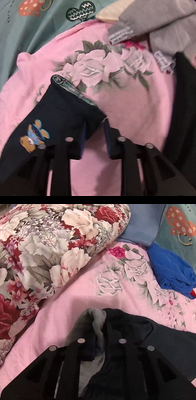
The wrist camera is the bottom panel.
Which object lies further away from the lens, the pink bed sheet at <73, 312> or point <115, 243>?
point <115, 243>
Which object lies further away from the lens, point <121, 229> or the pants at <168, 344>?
point <121, 229>
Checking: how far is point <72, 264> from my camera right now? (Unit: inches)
5.1 in
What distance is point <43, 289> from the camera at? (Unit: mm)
103 mm
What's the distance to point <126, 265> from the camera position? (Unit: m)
0.205 m
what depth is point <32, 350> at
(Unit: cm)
9.5 cm
